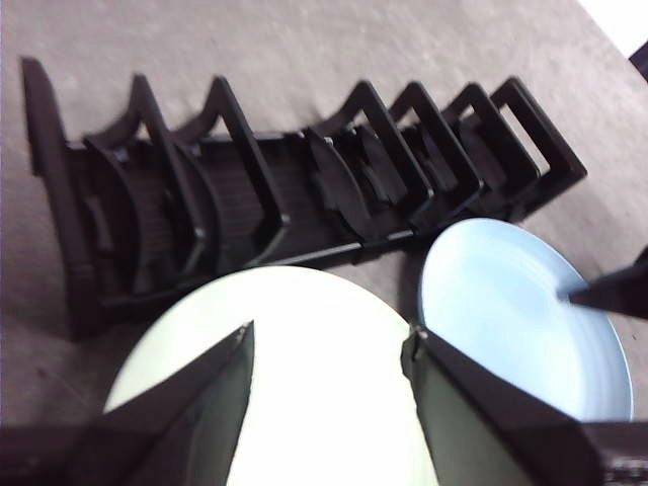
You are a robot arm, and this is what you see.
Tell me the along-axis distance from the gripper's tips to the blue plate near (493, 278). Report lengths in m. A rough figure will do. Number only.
0.25
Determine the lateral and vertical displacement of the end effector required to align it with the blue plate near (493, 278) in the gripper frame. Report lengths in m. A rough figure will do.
right by 0.14 / down by 0.10
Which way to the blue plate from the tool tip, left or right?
right
